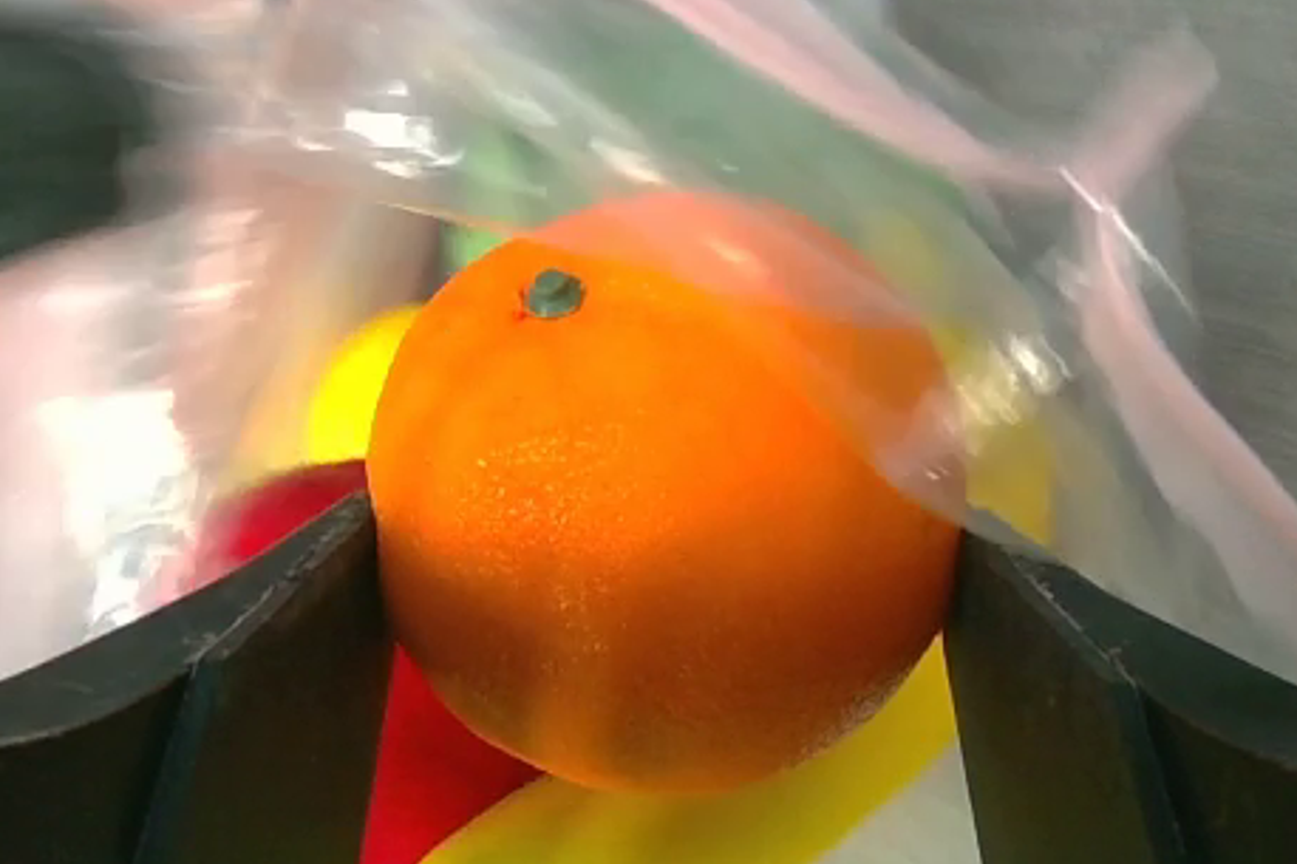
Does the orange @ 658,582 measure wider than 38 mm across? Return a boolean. True
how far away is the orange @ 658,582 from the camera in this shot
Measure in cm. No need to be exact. 11 cm.
